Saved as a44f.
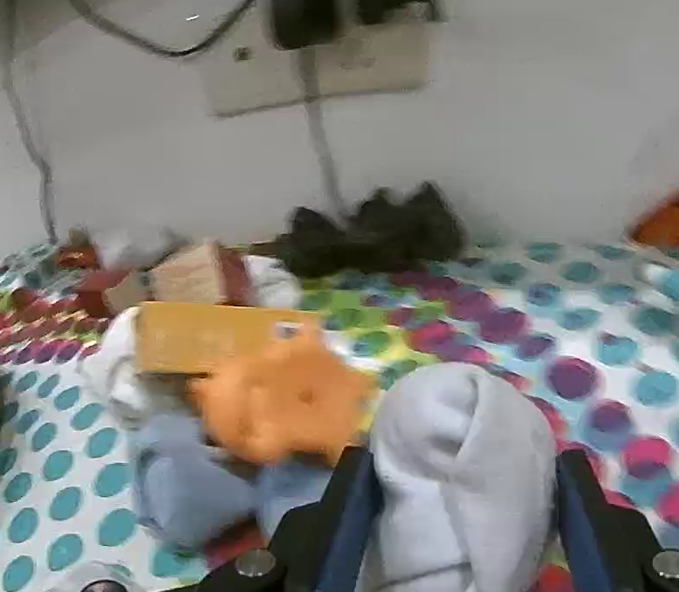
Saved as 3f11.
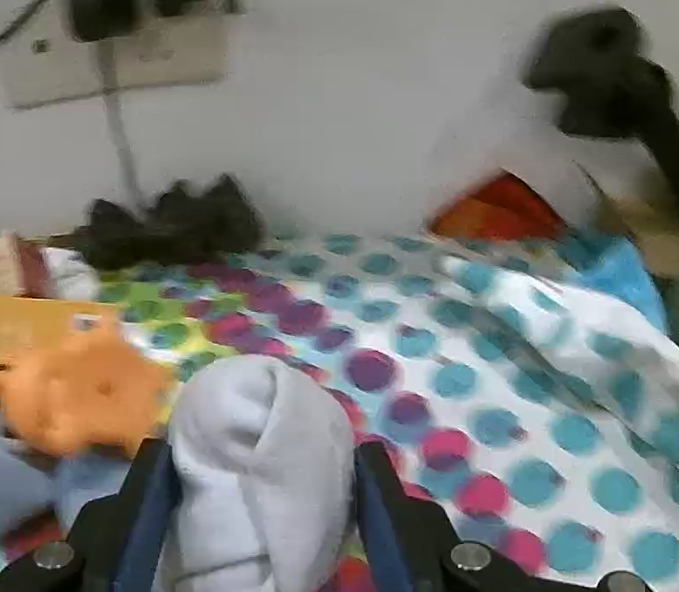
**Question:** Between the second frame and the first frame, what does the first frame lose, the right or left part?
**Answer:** right

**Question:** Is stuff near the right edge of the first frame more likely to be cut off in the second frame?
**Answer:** no

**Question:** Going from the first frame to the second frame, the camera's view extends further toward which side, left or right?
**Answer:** right

